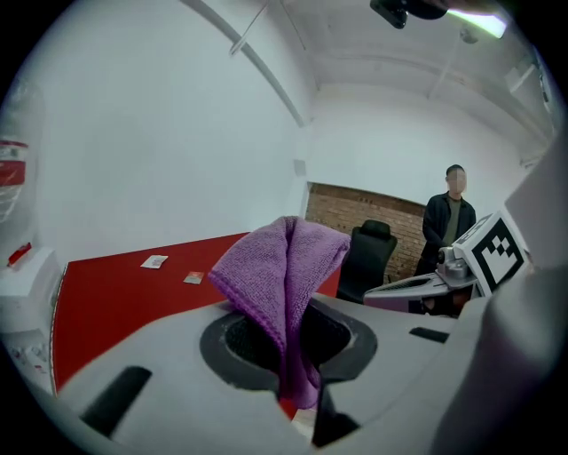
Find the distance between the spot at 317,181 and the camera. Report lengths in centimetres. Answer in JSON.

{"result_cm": 169.8}

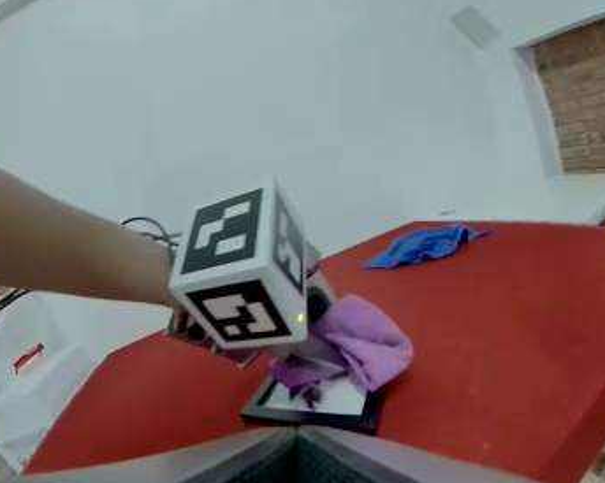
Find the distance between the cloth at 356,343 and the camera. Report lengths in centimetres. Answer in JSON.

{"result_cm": 23.8}

